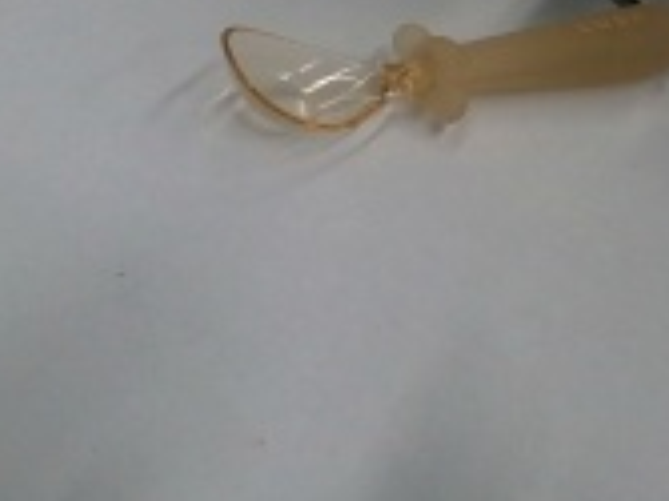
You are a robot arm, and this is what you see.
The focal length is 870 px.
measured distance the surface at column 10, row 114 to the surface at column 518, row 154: 4.5in
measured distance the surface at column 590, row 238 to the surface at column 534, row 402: 1.9in
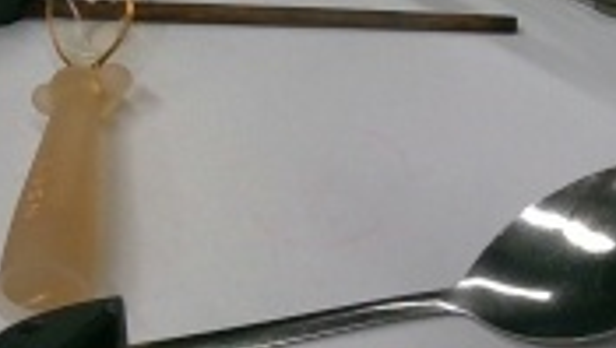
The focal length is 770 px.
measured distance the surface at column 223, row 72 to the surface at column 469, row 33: 2.8in
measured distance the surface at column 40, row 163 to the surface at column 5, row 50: 3.1in
